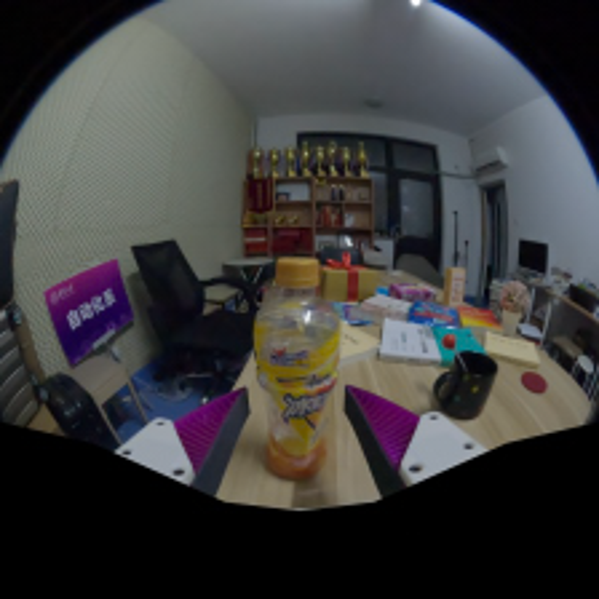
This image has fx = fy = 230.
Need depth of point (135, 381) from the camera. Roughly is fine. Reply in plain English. Along the camera's viewing axis, point (135, 381) is 1.2 meters out.
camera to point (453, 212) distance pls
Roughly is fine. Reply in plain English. The camera sees point (453, 212) at a depth of 3.1 meters.
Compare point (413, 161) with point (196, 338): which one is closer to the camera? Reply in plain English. Of point (413, 161) and point (196, 338), the lower depth value goes to point (196, 338).
